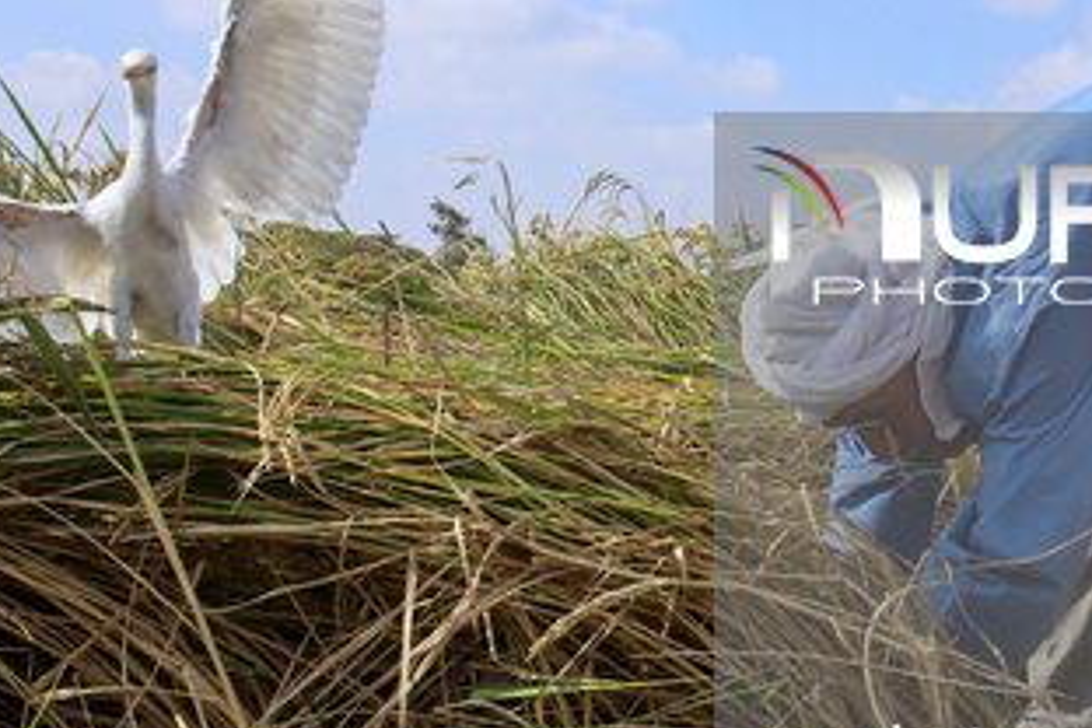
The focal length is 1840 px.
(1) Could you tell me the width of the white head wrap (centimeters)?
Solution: 24 centimetres
